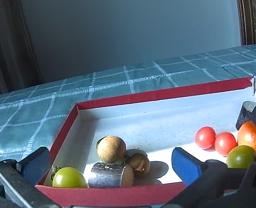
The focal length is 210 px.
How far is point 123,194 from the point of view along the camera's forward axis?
6.66 inches

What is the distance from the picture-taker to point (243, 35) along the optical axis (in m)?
0.906

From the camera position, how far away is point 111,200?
17.3 centimetres

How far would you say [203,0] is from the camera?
95.5 centimetres

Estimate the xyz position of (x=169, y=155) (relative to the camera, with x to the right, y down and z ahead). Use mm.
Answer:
(50, 61, 241)

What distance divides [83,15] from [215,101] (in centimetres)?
98.7

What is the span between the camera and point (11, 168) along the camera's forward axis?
0.083 m

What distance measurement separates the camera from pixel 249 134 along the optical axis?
0.659 feet

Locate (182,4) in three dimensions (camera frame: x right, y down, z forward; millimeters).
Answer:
(294, -516, 986)

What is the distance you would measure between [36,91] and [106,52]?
0.687 metres

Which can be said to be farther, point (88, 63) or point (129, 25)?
point (88, 63)

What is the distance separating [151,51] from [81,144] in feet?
3.062

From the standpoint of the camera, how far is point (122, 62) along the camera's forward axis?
1.183 m

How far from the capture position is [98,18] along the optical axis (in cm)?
108.9

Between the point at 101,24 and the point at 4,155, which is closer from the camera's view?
the point at 4,155

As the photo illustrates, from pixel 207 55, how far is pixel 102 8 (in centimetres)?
69.9

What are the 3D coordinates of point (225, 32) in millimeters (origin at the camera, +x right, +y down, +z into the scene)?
(535, -383, 1006)

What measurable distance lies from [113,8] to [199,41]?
0.492 m

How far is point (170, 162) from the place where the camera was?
9.05 inches

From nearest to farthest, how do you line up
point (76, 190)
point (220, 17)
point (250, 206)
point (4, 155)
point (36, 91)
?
point (250, 206) < point (76, 190) < point (4, 155) < point (36, 91) < point (220, 17)

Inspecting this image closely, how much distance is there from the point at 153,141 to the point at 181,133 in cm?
4.2

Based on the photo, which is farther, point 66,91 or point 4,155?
point 66,91

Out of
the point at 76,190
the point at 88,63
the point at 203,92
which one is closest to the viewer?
the point at 76,190
